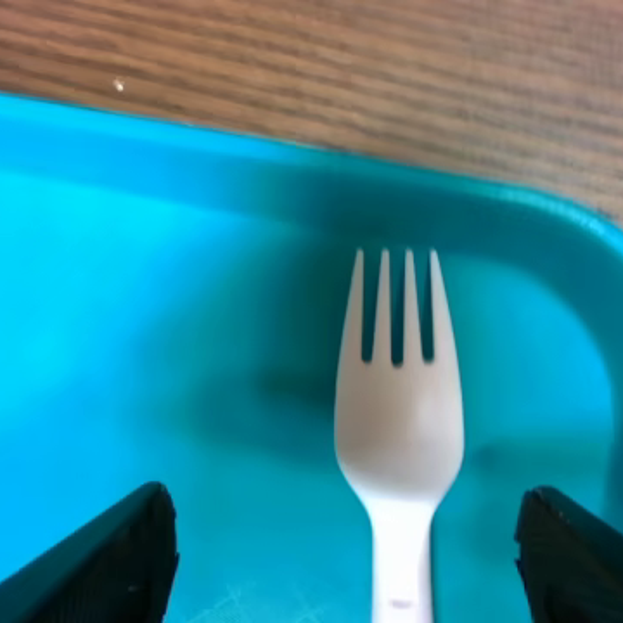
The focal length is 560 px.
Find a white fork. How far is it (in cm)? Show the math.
Pixel: (398, 400)
Opposite edges: (336, 436), (462, 436)
Size in the image = 462 - 336 = 126 px
Physical size: about 2.5 cm
Distance from the camera = focal length * physical size / size in the image = 560 * 2.5 / 126 = 11.1 cm
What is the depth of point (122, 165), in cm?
12.4
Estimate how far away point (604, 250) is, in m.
0.104
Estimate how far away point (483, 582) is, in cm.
12.2
